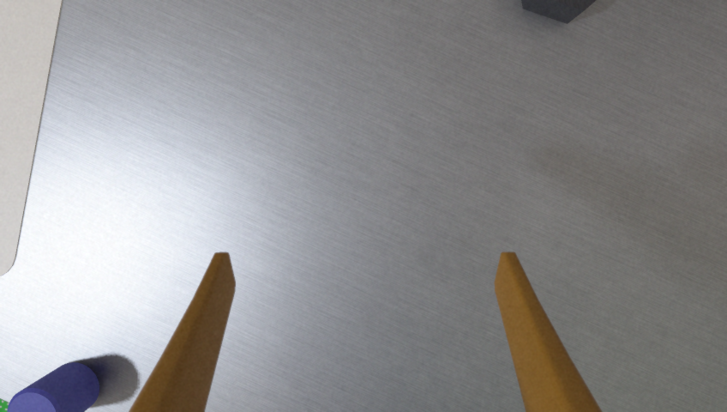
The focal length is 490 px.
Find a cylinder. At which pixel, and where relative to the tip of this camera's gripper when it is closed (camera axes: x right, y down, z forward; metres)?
(59, 391), offset (-0.145, 0.074, 0.117)

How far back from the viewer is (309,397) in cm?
25.4

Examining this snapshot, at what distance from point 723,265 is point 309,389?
214 mm

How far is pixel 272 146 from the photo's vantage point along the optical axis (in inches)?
9.59

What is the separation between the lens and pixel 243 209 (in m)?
0.247

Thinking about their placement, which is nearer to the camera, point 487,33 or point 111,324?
point 487,33

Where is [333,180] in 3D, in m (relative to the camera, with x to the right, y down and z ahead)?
(-0.015, -0.013, 0.244)

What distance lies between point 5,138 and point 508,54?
25.6cm

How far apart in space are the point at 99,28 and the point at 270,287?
0.154m

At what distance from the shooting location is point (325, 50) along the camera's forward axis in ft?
0.782

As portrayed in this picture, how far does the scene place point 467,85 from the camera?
0.236 meters

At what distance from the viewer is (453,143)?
0.239m

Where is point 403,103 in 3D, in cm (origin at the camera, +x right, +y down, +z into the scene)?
(2.0, -5.0, 23.9)

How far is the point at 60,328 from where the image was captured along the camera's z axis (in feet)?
0.845

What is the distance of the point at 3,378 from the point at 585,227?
31.4 cm

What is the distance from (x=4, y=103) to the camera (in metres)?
0.248
